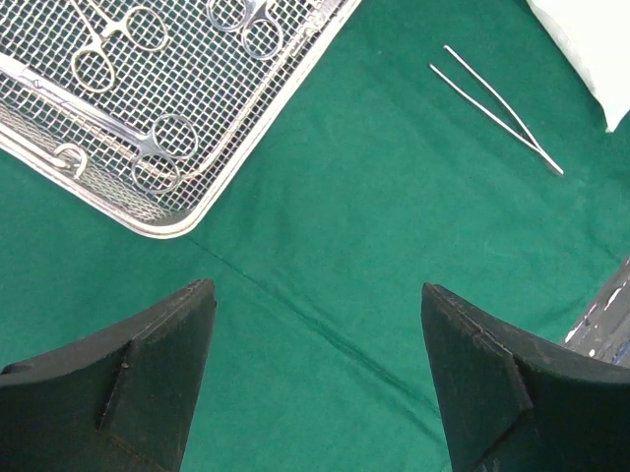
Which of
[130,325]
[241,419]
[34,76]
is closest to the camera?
[130,325]

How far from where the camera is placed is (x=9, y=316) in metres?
0.293

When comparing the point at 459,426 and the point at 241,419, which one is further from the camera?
the point at 241,419

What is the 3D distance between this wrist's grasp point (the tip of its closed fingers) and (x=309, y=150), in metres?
0.171

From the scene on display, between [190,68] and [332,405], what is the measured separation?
0.269 metres

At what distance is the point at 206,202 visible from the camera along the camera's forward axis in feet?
0.758

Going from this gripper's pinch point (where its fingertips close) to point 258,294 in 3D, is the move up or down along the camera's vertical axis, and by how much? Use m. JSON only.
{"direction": "down", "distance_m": 0.024}

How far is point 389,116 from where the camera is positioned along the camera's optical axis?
304 millimetres

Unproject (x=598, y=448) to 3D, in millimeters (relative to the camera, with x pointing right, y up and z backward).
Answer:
(38, -29, -56)

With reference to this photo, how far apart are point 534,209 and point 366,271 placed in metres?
0.142

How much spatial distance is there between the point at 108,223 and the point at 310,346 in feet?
0.554

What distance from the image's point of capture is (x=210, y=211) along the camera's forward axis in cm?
29.8

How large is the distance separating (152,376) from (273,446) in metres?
0.275

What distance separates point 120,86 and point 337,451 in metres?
0.315

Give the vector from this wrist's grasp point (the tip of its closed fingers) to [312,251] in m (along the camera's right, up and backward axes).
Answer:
(-0.002, 0.008, -0.164)

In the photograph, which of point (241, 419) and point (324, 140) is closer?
point (324, 140)

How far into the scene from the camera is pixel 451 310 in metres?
0.114

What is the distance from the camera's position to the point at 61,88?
10.60 inches

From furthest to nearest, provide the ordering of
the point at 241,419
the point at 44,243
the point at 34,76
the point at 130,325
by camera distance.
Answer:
the point at 241,419, the point at 44,243, the point at 34,76, the point at 130,325

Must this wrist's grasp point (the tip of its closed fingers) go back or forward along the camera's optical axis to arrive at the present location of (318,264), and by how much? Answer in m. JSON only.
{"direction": "forward", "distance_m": 0.166}

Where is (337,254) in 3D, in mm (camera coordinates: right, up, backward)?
(17, -14, -316)

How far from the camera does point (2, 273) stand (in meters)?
0.288

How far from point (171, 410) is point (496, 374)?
78 mm

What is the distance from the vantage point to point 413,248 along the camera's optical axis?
323 millimetres

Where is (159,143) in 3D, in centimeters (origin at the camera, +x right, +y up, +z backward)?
(-10.2, 6.1, -28.2)

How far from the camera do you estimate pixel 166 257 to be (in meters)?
0.300
